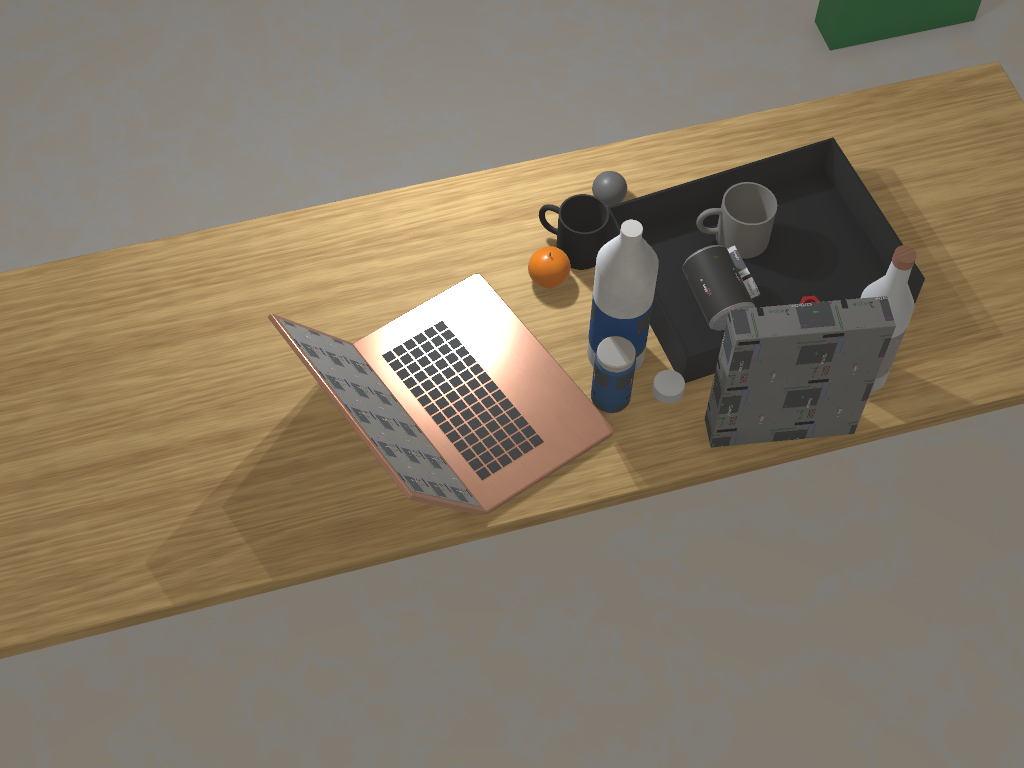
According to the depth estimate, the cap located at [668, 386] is 2.42 meters from the camera.
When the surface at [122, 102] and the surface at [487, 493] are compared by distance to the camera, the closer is the surface at [487, 493].
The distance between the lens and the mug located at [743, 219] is 2.60 meters.
